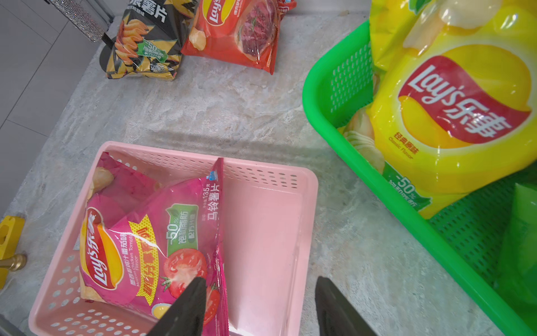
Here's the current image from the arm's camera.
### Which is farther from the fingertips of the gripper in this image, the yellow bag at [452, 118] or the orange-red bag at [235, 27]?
The orange-red bag

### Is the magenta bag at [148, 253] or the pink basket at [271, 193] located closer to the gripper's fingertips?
The magenta bag

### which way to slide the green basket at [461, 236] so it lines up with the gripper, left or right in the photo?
Left

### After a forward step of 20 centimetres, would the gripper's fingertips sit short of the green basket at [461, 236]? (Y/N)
N

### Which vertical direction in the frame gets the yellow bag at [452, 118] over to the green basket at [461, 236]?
Down

